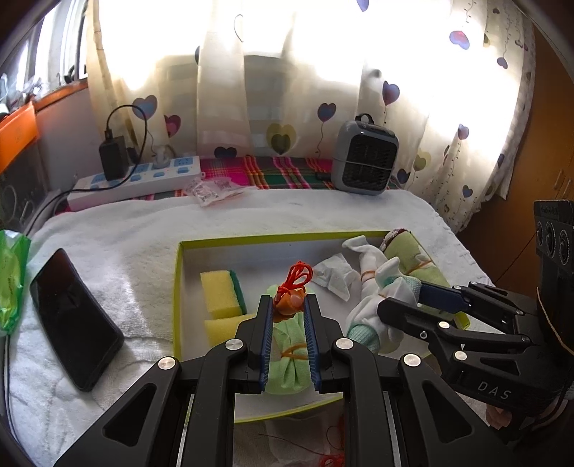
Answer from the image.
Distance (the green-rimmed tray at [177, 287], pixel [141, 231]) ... 12 cm
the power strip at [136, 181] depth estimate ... 28 cm
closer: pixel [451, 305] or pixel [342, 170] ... Pixel [451, 305]
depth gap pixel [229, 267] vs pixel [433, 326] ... 11 cm
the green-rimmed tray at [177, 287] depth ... 15 cm
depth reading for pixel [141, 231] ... 22 cm
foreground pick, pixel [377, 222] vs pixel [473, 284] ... Pixel [473, 284]
